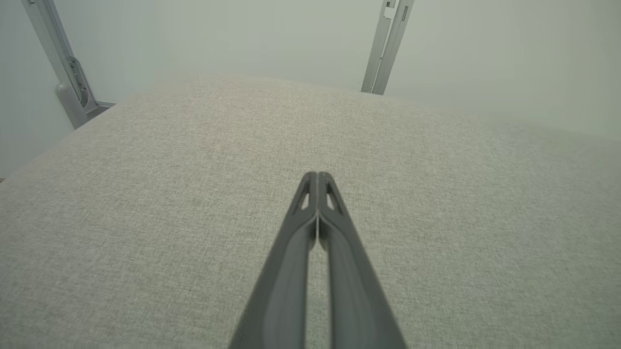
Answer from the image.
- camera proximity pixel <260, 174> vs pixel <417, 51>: Pixel <260, 174>
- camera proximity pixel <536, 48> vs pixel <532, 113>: Pixel <536, 48>
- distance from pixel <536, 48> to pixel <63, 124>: 1.328 m
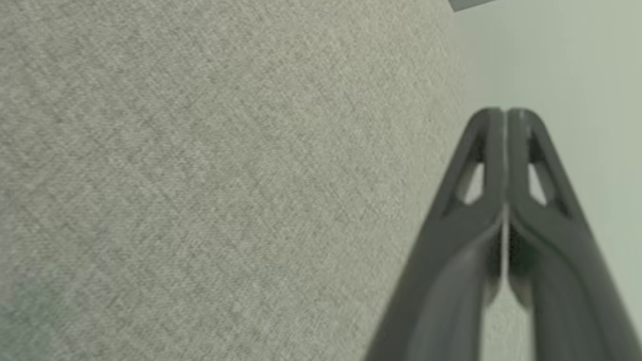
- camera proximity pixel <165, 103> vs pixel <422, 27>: Pixel <165, 103>
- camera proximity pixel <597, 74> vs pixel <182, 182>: Pixel <182, 182>
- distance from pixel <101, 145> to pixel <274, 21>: 0.088 m
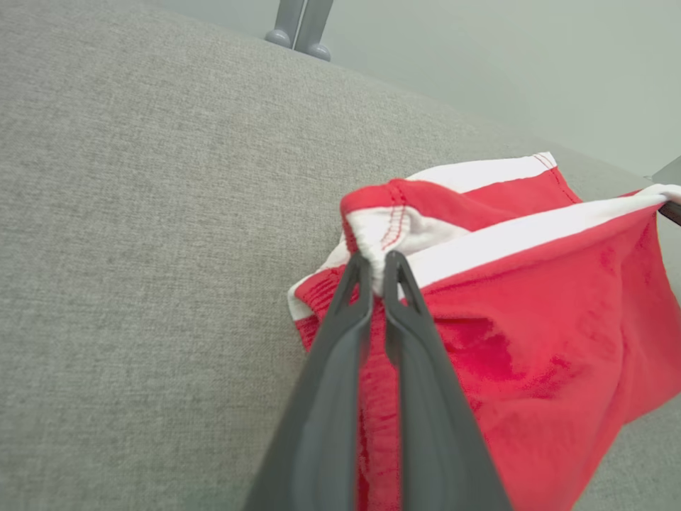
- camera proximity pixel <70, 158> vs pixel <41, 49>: Pixel <70, 158>
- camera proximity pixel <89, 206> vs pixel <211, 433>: Pixel <211, 433>
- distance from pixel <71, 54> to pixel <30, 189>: 0.096 m
